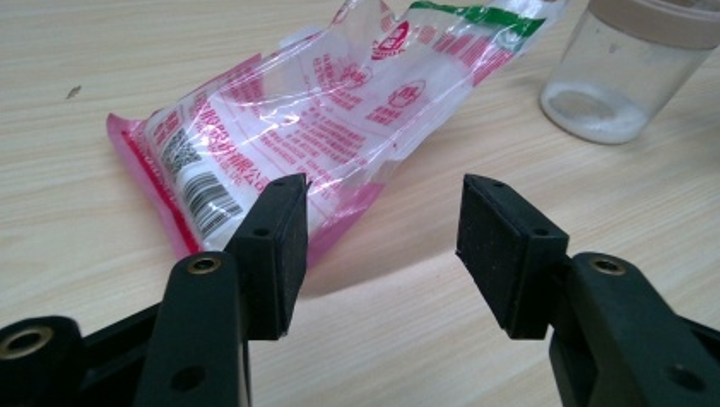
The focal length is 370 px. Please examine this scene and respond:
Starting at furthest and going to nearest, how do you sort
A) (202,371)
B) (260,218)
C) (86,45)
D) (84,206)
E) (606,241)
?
(86,45), (606,241), (84,206), (260,218), (202,371)

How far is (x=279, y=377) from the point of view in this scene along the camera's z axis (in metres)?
0.147

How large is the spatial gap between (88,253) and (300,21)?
0.277m

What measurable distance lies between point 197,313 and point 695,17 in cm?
28.1

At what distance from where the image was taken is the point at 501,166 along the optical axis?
244mm

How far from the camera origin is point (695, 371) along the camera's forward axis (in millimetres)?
49

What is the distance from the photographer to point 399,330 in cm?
16.5

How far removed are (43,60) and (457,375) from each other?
34.6 centimetres

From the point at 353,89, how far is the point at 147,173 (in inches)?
4.67

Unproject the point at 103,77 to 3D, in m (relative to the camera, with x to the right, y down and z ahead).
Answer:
(-0.185, -0.091, 0.264)

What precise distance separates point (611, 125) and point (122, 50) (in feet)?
1.218

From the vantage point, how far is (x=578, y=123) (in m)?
0.267

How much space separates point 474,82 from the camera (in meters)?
0.172

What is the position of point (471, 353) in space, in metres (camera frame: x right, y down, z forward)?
(0.049, 0.065, 0.161)

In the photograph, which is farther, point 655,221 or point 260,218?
point 655,221

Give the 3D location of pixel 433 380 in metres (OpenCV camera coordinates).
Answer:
(0.030, 0.073, 0.152)

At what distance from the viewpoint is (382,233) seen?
19.9 centimetres

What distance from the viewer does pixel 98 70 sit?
0.884ft

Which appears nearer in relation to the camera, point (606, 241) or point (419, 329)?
point (419, 329)

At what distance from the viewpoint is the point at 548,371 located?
159 millimetres

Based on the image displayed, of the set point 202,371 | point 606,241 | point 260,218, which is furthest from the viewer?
point 606,241

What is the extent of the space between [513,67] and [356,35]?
195 mm

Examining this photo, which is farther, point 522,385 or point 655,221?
point 655,221
